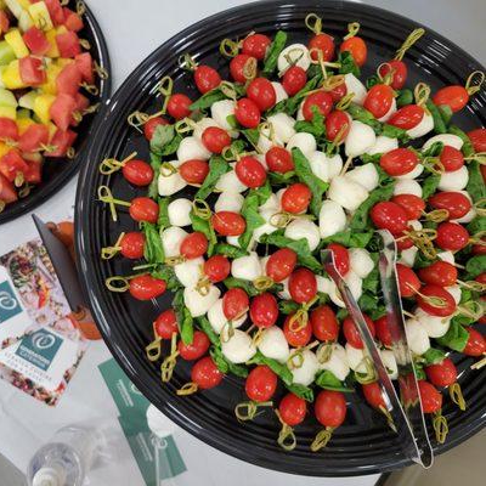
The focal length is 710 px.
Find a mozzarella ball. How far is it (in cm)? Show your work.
Pixel: (346, 192)
Edge pixels: (331, 184), (362, 201)
Size in the image = √((362 − 331)² + (201 − 184)²) = 35 px
True size ≈ 3.1 cm
Depth = focal length × true size ÷ size in the image = 710 × 3.1 ÷ 35 = 62.9 cm
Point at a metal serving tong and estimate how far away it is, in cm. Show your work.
Pixel: (400, 349)
Edge pixels: (378, 232), (422, 465)
Size in the image = √((422 − 378)² + (465 − 232)²) = 237 px
True size ≈ 18.9 cm
Depth = focal length × true size ÷ size in the image = 710 × 18.9 ÷ 237 = 56.6 cm
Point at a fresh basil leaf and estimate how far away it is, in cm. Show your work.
Pixel: (309, 180)
Edge pixels: (295, 147), (321, 207)
Size in the image = √((321 − 295)² + (207 − 147)²) = 65 px
True size ≈ 5.5 cm
Depth = focal length × true size ÷ size in the image = 710 × 5.5 ÷ 65 = 60.1 cm
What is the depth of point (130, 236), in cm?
63.7
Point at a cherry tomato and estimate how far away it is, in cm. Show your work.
Pixel: (399, 160)
Edge pixels: (380, 164), (417, 158)
Size in the image = √((417 − 380)² + (164 − 158)²) = 37 px
True size ≈ 3.1 cm
Depth = focal length × true size ÷ size in the image = 710 × 3.1 ÷ 37 = 59.5 cm
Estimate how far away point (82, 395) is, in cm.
83.3
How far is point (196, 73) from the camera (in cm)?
64.6
